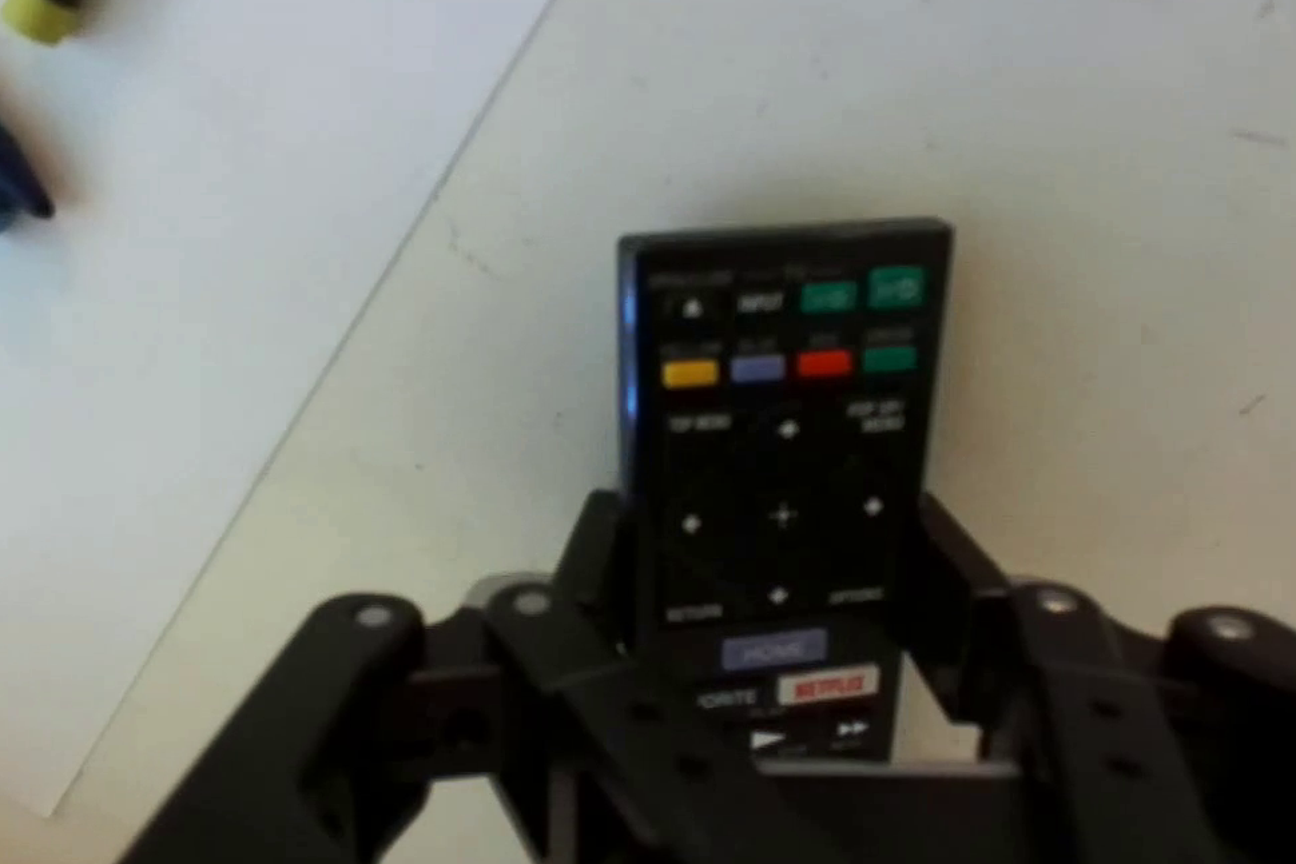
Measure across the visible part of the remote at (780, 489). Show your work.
Physical span ≈ 4.5 cm
Edge pixels: (623, 489), (921, 489)
Apparent span = 921 − 623 = 298 px
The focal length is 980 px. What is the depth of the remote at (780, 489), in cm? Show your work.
Depth = focal length × physical span / apparent span = 980 × 4.5 / 298 = 14.8 cm
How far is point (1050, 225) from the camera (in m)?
0.146
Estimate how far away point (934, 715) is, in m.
0.183
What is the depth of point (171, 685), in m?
0.180
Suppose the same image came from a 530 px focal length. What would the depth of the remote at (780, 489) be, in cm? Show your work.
Depth = focal length × physical span / apparent span = 530 × 4.5 / 298 = 8.0 cm
